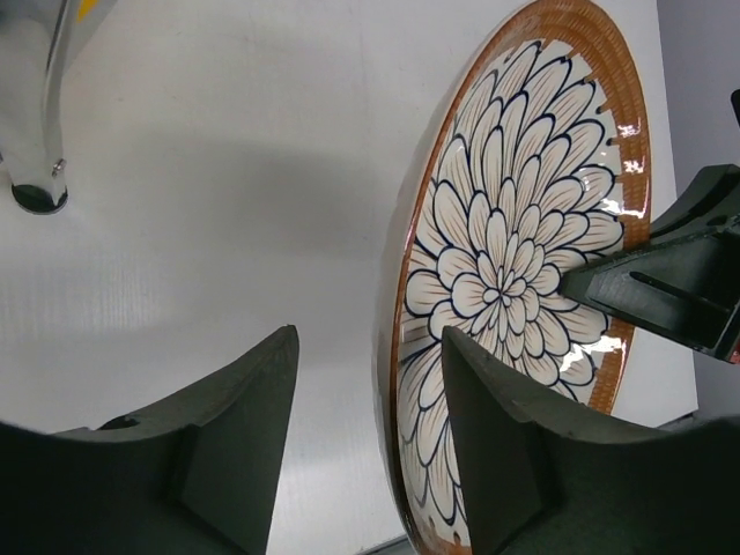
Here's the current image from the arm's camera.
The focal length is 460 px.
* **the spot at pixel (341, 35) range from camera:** 337 millimetres
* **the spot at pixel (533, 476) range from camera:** 66 millimetres
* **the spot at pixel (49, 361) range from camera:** 234 millimetres
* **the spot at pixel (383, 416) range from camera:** 118 millimetres
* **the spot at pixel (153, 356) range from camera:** 260 millimetres
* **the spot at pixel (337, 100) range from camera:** 332 millimetres
